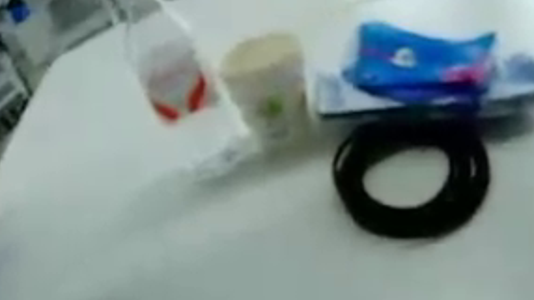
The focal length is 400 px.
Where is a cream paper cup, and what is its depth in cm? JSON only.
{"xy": [264, 68], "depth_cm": 28.3}
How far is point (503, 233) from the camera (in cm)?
21.4
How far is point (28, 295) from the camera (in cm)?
29.4
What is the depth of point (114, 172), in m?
0.398
